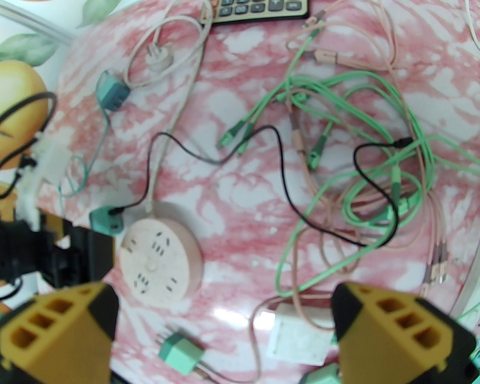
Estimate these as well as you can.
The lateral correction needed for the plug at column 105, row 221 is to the left.
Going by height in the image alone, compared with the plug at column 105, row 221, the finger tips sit lower.
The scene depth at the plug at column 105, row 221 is 28.9 cm.
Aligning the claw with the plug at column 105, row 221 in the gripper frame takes 15.4 cm left and 9.2 cm down.
